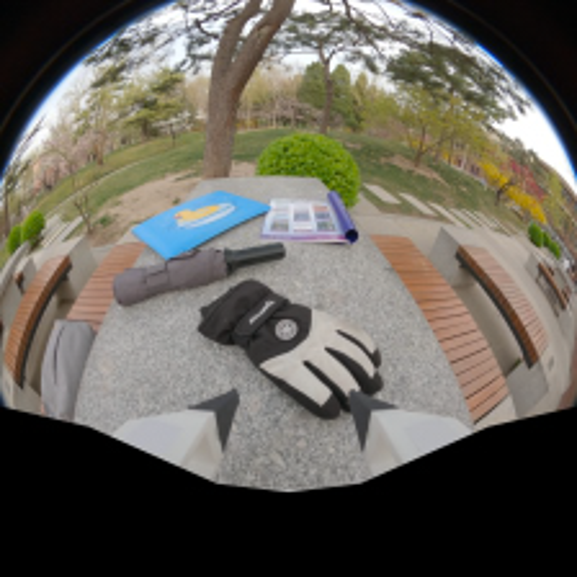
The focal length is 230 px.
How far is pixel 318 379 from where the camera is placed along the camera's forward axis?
0.762 ft

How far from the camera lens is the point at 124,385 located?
228 millimetres

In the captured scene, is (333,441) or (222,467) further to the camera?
(333,441)

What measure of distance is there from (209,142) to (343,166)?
69.03 inches

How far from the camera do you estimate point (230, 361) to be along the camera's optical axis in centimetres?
28.0

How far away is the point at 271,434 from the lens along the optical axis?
0.212 metres

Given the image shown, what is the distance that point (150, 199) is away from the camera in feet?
8.962

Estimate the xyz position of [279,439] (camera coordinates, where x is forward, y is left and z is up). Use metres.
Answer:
(0.207, 0.010, -0.163)

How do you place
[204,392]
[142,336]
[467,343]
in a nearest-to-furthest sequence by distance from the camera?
[204,392]
[142,336]
[467,343]

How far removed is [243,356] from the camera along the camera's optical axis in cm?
28.8

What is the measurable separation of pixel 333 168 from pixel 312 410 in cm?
186.7

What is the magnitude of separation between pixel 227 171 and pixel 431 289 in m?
2.775

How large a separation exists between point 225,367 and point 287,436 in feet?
0.391

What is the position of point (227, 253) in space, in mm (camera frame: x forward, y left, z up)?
(395, 110, 66)

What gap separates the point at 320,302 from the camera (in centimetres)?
37.1

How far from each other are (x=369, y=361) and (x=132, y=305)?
398 millimetres

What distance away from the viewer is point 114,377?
0.763 feet

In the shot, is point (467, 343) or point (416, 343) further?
point (467, 343)

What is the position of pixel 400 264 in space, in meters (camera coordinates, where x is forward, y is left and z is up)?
(1.179, -0.643, 0.150)

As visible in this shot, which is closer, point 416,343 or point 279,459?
point 279,459

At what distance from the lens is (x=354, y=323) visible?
0.341 meters

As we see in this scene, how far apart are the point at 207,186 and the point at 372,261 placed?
786mm

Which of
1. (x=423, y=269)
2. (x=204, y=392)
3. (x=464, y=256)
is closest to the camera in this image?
(x=204, y=392)
